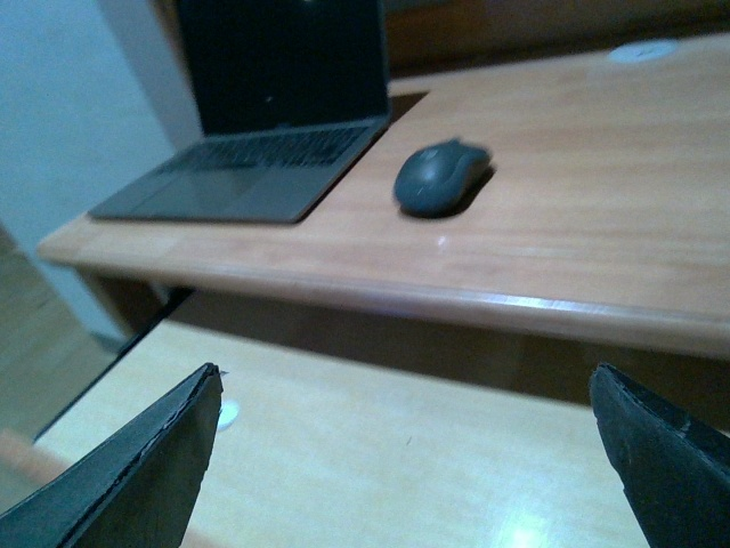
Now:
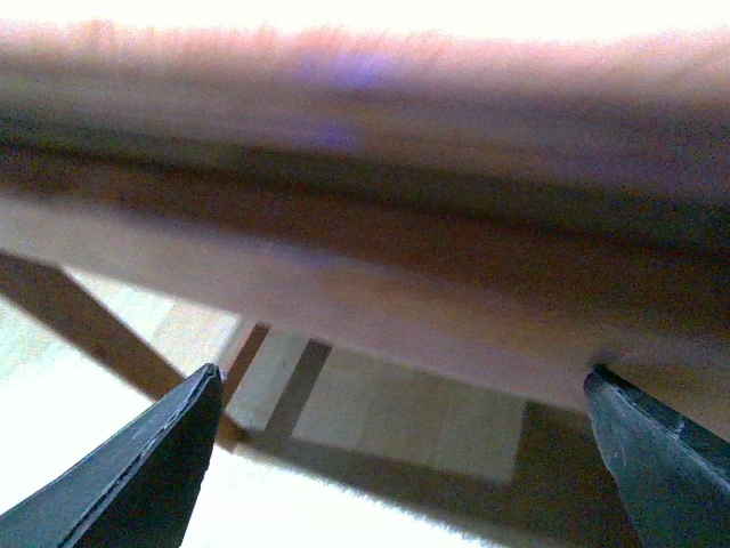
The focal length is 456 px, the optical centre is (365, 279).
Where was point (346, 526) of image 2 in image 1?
out of view
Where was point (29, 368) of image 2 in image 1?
hidden
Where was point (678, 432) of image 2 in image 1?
on the gripper
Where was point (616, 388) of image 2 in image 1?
on the gripper
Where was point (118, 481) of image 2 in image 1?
on the gripper
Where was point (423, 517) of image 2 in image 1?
out of view
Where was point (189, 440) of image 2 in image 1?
on the gripper
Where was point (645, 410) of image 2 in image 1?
on the gripper
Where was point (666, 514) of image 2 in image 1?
on the gripper
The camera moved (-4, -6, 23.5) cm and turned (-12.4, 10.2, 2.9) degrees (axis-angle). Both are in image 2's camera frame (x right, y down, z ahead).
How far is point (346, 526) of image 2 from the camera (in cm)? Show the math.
Match in image 1: out of view, so can't triangulate
Estimated depth ≈ 65.6 cm
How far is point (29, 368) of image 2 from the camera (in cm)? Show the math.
Match in image 1: hidden, so can't triangulate
Estimated depth ≈ 94.9 cm
